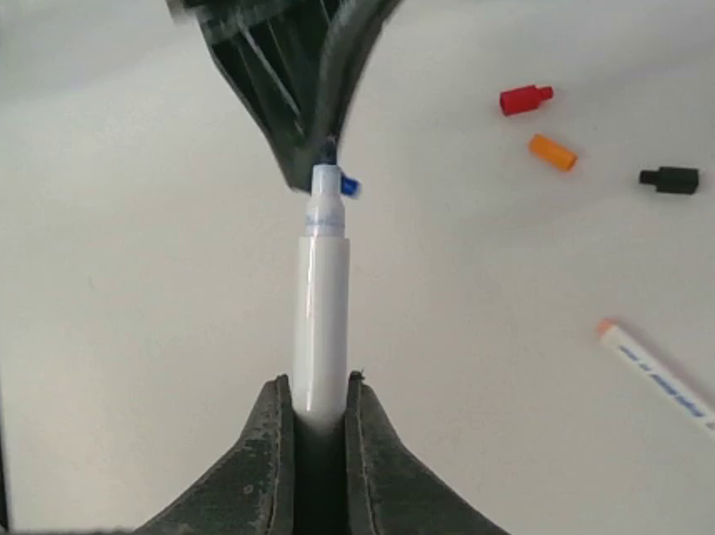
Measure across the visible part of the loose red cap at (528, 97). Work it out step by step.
Actual size ~ 3.8 cm
Edge pixels: (498, 105), (553, 92)
Size in the image = sqrt((553 - 498)**2 + (105 - 92)**2) = 57 px
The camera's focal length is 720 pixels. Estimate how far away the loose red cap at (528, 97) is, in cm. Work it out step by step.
Depth = focal length * actual size / size in the image = 720 * 3.8 / 57 = 48.0 cm
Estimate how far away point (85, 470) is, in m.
0.406
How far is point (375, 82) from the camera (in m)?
0.504
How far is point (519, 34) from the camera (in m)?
0.510
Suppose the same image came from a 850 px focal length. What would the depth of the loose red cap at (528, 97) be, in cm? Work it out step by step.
Depth = focal length * actual size / size in the image = 850 * 3.8 / 57 = 56.7 cm
